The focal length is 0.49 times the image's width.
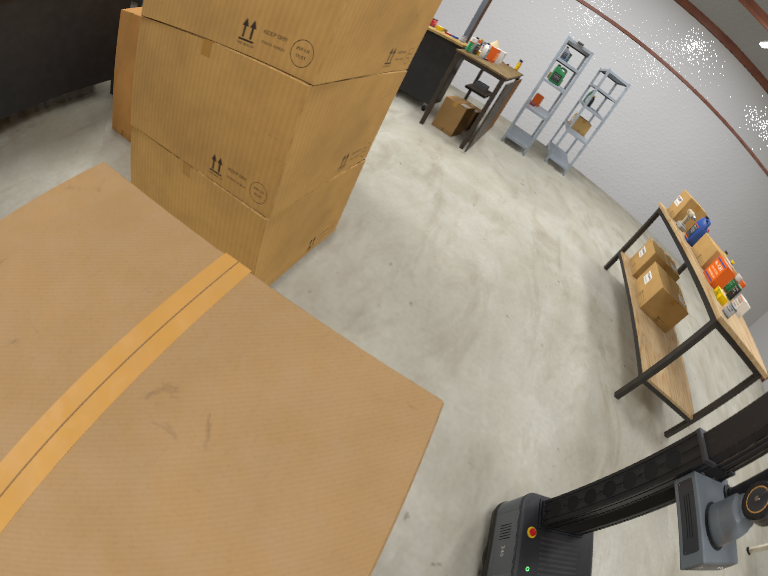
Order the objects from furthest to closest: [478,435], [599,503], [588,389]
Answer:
[588,389] > [478,435] > [599,503]

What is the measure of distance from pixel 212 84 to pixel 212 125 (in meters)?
0.153

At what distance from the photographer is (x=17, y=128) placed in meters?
1.610

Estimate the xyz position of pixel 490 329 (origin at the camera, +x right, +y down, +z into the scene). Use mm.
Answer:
(650, 253, 2221)

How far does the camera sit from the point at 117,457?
0.280 meters

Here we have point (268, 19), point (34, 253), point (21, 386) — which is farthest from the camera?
point (268, 19)

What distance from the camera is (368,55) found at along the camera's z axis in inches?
43.60

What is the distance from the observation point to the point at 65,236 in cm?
39.6

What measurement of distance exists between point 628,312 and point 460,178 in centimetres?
223.2

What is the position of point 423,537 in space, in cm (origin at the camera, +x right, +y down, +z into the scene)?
(15.6, 98.4, 125.0)

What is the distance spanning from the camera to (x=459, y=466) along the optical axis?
1.529m

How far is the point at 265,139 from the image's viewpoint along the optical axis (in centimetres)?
110.6

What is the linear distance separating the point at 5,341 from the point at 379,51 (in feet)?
4.377

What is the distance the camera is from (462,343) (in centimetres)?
204.5

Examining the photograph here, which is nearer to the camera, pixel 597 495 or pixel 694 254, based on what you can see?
pixel 597 495

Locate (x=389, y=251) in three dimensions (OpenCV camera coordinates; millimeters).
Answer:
(34, -225, 2309)

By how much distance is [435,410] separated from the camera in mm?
479

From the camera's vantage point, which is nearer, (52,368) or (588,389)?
(52,368)

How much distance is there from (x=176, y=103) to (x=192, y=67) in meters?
0.181

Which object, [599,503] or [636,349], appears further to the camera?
[636,349]

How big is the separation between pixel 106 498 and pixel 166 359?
17.2cm

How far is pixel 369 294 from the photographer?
2002mm

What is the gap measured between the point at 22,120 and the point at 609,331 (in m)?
5.119
